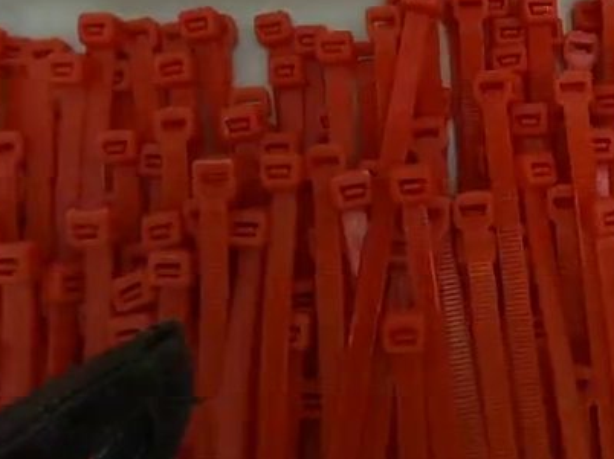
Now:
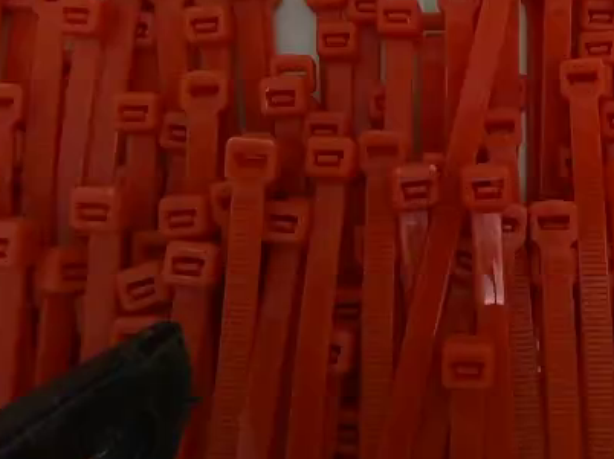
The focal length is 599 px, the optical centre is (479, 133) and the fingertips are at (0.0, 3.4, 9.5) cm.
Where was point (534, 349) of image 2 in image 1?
[464, 318]
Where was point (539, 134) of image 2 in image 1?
[463, 136]
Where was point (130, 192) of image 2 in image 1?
[117, 213]
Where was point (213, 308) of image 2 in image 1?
[191, 305]
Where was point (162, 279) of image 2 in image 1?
[148, 283]
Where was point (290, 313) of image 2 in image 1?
[256, 304]
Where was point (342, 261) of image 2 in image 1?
[298, 257]
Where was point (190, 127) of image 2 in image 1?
[164, 155]
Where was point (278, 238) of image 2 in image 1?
[242, 242]
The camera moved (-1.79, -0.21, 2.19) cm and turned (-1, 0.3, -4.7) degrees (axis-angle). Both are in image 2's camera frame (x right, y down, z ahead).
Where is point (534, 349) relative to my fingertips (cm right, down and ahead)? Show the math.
In image 1: (464, 318)
Lens distortion: small
Corrected for the turn = (464, 318) rotated by (1, -0.3, 4.7) degrees = (446, 305)
Parallax in x = 446 − 534 = -88 px
Pixels from centre = 446 − 479 = -33 px
Depth = (focal length × move right − pixels from centre × move ahead) ÷ parallax = (599 × (-1.79) − (-33) × 2.19) ÷ (-88) = (-1072.21 − (-72.27)) ÷ (-88) = -999.94 ÷ (-88) = 11.4 cm
Right of the camera = (x − centre x) × depth ÷ focal length = (534 − 479) × 11.4 ÷ 599 = 1.0 cm
Down from the camera = (y − centre y) × depth ÷ focal length = (349 − 133) × 11.4 ÷ 599 = 4.1 cm
From the fingertips = (right, down, depth) − fingertips = (1.0, 4.1, 11.4) − (0.0, 3.4, 9.5) = (1.0, 0.7, 1.9) cm
Between the fingers? maybe
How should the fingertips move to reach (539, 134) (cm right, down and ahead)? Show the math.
In image 1: (463, 136)
Lens distortion: small
Corrected for the turn = (463, 136) rotated by (1, -0.3, 4.7) degrees = (460, 124)
Parallax in x = 460 − 539 = -79 px
Pixels from centre = 460 − 479 = -19 px
Depth = (focal length × move right − pixels from centre × move ahead) ÷ parallax = (599 × (-1.79) − (-19) × 2.19) ÷ (-79) = (-1072.21 − (-41.61)) ÷ (-79) = -1030.6 ÷ (-79) = 13.0 cm
Right of the camera = (x − centre x) × depth ÷ focal length = (539 − 479) × 13.0 ÷ 599 = 1.3 cm
Down from the camera = (y − centre y) × depth ÷ focal length = (134 − 133) × 13.0 ÷ 599 = 0.0 cm
From the fingertips = (right, down, depth) − fingertips = (1.3, 0.0, 13.0) − (0.0, 3.4, 9.5) = (1.3, -3.4, 3.5) cm
Between the fingers? no
